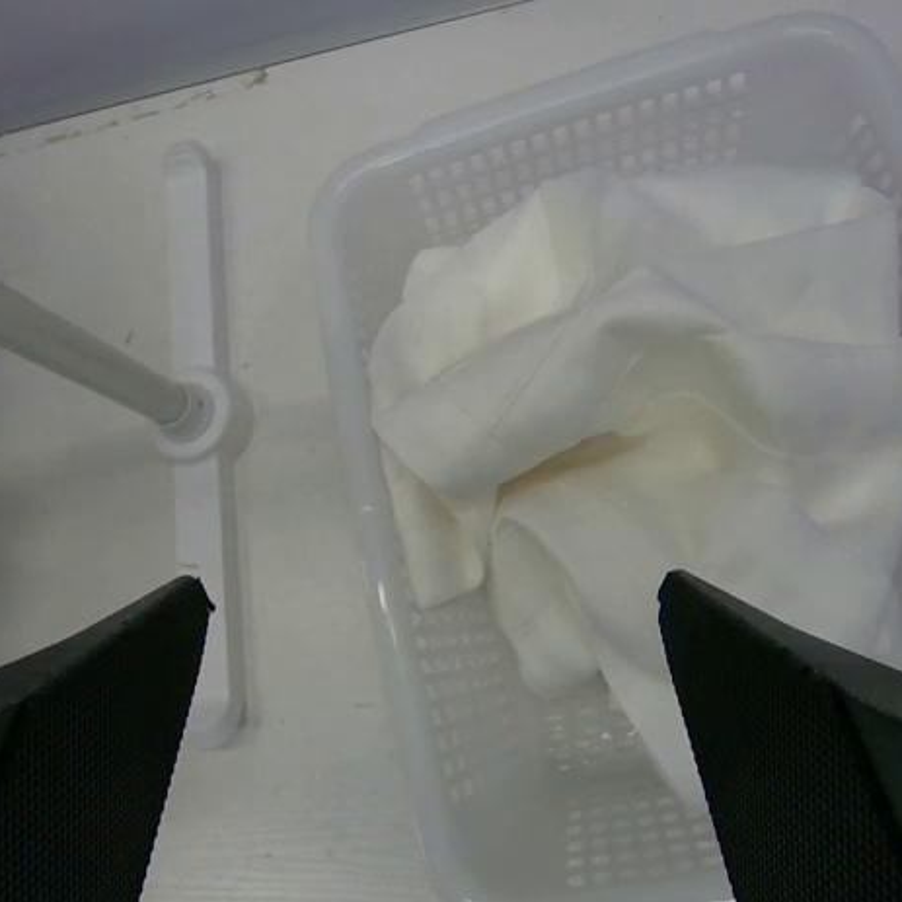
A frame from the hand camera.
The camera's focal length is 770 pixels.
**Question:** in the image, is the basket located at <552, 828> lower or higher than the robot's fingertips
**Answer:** lower

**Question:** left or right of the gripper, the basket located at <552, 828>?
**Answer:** right

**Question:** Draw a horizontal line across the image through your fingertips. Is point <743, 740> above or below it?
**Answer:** below

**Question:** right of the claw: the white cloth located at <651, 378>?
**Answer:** yep

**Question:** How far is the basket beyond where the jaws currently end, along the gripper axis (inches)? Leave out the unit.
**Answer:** 0.6

